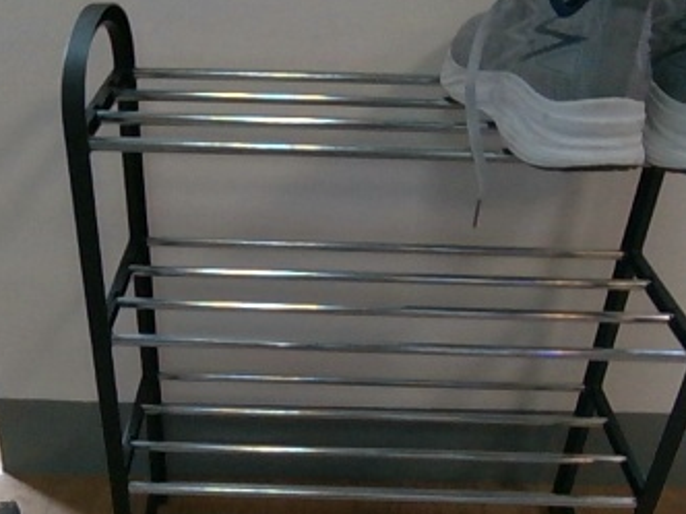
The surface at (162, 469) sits 86.9 cm from the camera.
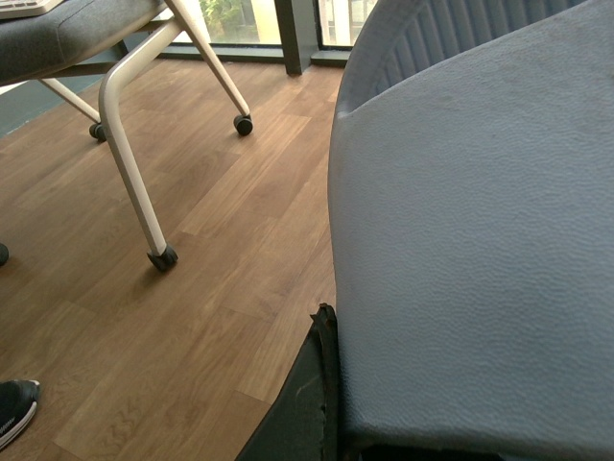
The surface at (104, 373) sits 63.9 cm from the camera.
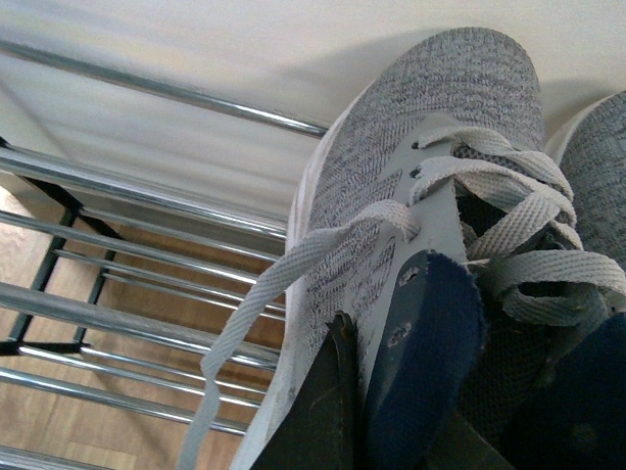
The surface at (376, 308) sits 8.2 cm from the camera.
